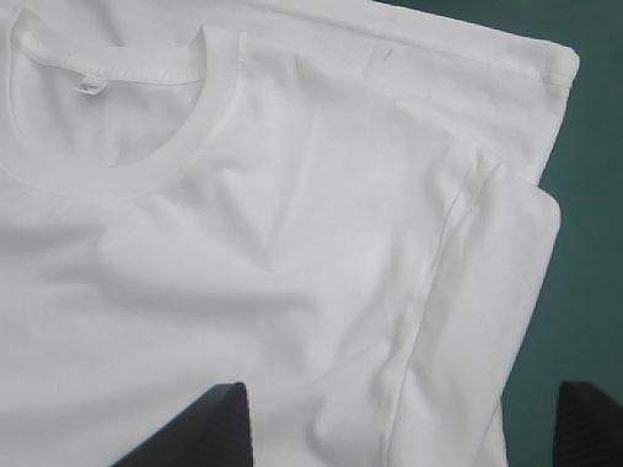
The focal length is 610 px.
Q1. how far away is the collar at pixel column 161, row 149 from the camera in this shot
A1. approximately 14.3 inches

Q2. Determine the axial distance between the fingertips and the folded-in sleeve at pixel column 473, row 369.
A2. approximately 6.8 inches

Q3. left/right + up/down from the gripper's centerline to the collar at pixel column 161, row 149
A3. left 5.5 inches, up 0.4 inches

Q4. In which lateral direction, left or right, does the folded-in sleeve at pixel column 473, row 369 sit relative to the gripper?
A4. right

